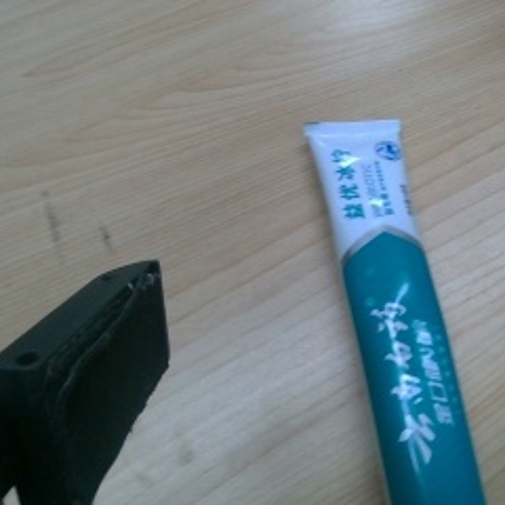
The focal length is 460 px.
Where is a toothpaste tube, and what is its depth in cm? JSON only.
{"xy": [432, 478], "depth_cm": 14.0}
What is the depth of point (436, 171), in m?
0.214
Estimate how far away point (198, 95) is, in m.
0.237
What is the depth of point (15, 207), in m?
0.212
